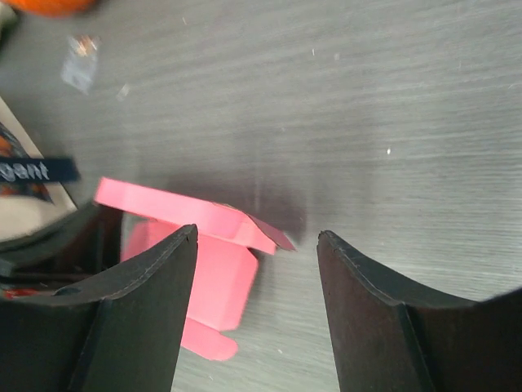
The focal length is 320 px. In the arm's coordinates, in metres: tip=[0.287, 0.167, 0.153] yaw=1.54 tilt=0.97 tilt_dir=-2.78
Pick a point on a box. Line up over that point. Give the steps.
Box: at (179, 210)
Going straight down, the gripper lands at: (336, 216)
Gap right in the image ≈ -0.100 m
Gap up in the image ≈ 0.006 m
Image right, in the arm's axes = (cos(yaw), sin(yaw)) = (cos(1.54), sin(1.54)) = (0.031, 1.000)
Image up, in the arm's axes = (-sin(yaw), cos(yaw)) = (-1.000, 0.031)
Move = gap right × image right + gap up × image up = -0.100 × (0.031, 1.000) + 0.006 × (-1.000, 0.031) = (-0.009, -0.100) m
Goal = tip + move = (0.287, 0.167) + (-0.009, -0.100) = (0.278, 0.067) m
Length of the move = √((-0.009)² + (-0.100)²) = 0.100 m
Already lined up (within 0.02 m)? 0.100 ≥ 0.02, so no
